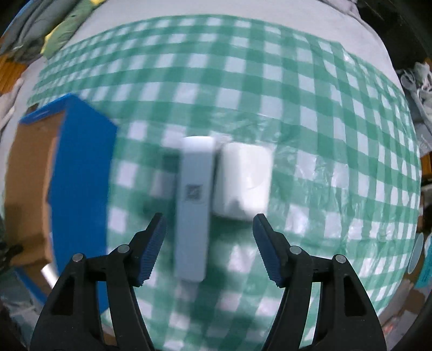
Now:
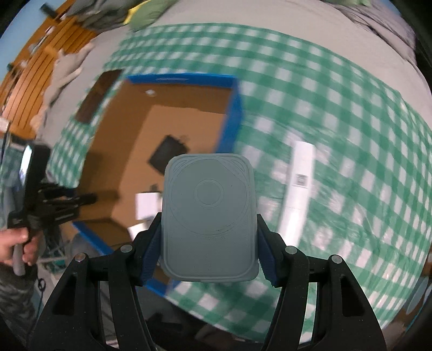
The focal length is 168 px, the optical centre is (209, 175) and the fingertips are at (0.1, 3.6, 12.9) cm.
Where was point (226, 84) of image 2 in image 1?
[62, 106]
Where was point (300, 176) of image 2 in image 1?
[190, 187]
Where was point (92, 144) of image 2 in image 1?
[6, 198]
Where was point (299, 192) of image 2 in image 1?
[192, 211]
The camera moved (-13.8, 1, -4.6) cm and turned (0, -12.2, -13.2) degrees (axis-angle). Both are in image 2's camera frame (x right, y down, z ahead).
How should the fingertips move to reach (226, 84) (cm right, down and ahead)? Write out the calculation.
In image 1: (62, 106)
Lens distortion: too large to triangulate
Depth by eye ≈ 21.7 cm
Right of the camera ≈ 2.5 cm
Down from the camera ≈ -13.3 cm
From the fingertips = (right, down, depth) − fingertips = (2.5, -13.3, 21.7) − (0.1, 3.6, 12.9) = (2.4, -16.9, 8.8) cm
Between the fingers? no
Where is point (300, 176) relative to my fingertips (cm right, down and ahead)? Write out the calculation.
In image 1: (190, 187)
Lens distortion: too large to triangulate
Depth by eye ≈ 24.4 cm
Right of the camera ≈ 14.8 cm
Down from the camera ≈ 0.1 cm
From the fingertips = (right, down, depth) − fingertips = (14.8, 0.1, 24.4) − (0.1, 3.6, 12.9) = (14.7, -3.5, 11.5) cm
Between the fingers? no
